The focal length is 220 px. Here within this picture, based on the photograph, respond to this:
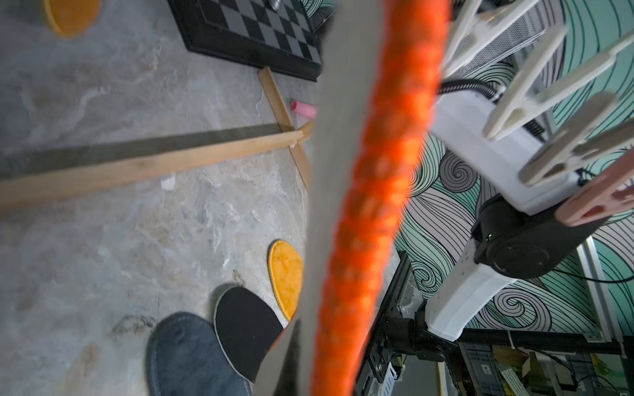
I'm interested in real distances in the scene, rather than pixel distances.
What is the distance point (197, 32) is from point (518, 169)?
0.43 m

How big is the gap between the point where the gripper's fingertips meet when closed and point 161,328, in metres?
0.20

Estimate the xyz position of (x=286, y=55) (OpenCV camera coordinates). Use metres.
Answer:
(-0.054, -0.277, 0.448)

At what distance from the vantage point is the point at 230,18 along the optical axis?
0.35 metres

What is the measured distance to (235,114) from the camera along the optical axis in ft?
1.19

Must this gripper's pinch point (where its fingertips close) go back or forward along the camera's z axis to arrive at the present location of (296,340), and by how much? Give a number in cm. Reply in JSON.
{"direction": "back", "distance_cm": 2.8}

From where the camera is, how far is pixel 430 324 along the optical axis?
412mm

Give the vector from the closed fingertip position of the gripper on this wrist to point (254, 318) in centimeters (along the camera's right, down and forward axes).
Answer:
(-7.7, 9.2, 19.5)

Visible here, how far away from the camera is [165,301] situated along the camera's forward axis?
0.23 meters

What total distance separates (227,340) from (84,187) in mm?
200

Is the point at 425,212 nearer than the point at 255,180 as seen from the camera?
No

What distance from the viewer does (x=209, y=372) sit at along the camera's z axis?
0.777 feet

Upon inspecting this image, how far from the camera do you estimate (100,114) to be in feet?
0.75

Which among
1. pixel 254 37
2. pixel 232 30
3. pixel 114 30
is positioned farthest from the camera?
pixel 254 37

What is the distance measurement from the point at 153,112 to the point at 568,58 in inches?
31.65

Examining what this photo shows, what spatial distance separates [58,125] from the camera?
20.4cm

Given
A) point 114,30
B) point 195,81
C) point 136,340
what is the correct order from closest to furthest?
point 136,340 → point 114,30 → point 195,81

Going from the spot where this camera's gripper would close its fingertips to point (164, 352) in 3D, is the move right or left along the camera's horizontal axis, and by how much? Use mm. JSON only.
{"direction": "left", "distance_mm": 143}

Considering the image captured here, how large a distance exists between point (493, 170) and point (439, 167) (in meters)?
0.45

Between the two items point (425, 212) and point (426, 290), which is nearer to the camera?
point (425, 212)

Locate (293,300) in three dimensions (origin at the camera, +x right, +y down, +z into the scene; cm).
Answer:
(-3.0, 14.3, 34.5)

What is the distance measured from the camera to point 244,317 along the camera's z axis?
28.1 centimetres

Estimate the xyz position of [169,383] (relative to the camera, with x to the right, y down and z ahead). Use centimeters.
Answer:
(-13.7, 16.2, 21.0)

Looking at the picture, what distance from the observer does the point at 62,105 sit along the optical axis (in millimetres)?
210

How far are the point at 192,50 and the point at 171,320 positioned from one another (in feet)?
1.12

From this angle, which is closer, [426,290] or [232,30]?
[232,30]

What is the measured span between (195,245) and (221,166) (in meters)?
0.11
